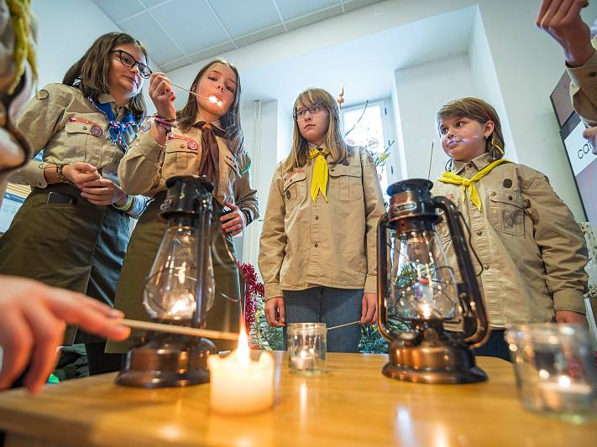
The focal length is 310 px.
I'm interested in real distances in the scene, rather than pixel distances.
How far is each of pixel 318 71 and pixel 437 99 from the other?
1.15 metres

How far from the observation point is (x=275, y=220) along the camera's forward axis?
137 cm

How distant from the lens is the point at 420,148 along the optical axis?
270 centimetres

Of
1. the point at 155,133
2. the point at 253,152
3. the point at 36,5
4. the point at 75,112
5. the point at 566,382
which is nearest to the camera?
the point at 566,382

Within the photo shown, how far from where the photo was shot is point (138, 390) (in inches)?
16.2

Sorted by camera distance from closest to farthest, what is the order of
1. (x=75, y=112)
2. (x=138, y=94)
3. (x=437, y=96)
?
(x=75, y=112)
(x=138, y=94)
(x=437, y=96)

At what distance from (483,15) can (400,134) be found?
1.01 meters

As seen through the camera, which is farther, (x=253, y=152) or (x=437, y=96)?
(x=253, y=152)

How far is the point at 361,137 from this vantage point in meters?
3.36

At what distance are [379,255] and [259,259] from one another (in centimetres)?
76

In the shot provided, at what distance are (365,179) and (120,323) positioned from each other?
113 cm

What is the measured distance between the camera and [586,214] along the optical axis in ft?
5.92

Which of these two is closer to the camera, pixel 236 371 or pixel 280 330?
pixel 236 371

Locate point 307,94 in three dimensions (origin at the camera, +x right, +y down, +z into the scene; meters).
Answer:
(0.04, -0.58, 1.40)

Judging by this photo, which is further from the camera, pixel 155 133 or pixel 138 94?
pixel 138 94

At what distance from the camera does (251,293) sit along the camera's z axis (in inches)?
85.8

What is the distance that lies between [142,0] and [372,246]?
3.04 metres

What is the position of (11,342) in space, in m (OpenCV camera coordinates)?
(-0.21, 0.09, 0.23)

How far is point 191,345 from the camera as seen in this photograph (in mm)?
482

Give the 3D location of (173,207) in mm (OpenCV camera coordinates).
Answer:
(-212, -27, 526)

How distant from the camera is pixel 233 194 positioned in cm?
113

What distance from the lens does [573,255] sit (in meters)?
1.03

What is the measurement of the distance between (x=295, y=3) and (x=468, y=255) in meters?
3.06
